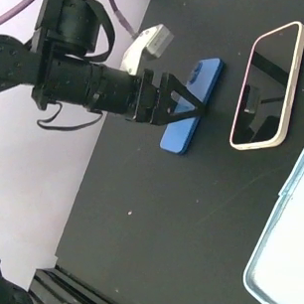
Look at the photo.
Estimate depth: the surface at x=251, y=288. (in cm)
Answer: 33.9cm
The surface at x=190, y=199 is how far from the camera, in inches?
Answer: 19.1in
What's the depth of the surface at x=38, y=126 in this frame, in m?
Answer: 0.841m
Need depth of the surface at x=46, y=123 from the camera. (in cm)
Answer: 83.4cm
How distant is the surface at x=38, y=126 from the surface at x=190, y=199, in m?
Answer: 0.472m
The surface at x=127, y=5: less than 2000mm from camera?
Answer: yep
